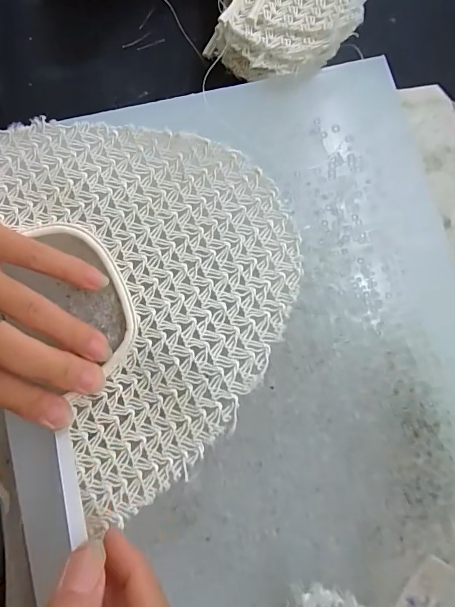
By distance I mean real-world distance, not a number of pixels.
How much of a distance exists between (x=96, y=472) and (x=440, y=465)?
178 mm

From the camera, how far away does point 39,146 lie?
196 mm

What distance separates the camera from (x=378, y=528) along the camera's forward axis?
0.838ft

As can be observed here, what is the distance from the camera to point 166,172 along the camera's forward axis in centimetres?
21.1

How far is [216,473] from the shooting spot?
23.6cm

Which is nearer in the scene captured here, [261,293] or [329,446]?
[261,293]

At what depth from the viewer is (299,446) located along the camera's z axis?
0.802ft

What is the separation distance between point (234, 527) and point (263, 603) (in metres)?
0.036

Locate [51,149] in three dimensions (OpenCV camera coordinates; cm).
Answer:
(-9.6, -8.4, 19.7)

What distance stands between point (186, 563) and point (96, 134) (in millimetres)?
221

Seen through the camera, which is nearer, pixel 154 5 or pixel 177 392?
pixel 177 392

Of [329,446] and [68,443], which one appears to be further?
[329,446]

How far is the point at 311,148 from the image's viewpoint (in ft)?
0.778

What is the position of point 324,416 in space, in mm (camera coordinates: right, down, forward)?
(46, 53, 247)

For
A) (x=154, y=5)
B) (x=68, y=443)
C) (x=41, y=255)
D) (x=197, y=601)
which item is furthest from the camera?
(x=154, y=5)

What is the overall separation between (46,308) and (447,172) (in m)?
0.257

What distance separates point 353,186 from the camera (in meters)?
0.244

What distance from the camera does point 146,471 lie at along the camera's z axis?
0.721 ft

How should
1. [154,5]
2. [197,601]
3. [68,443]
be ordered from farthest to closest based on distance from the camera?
[154,5] → [197,601] → [68,443]

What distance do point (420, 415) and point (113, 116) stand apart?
9.22 inches

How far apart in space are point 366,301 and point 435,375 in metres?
0.053

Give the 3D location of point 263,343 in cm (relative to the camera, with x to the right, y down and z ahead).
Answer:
(1.4, 1.6, 21.8)

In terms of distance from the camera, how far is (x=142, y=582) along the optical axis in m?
0.187
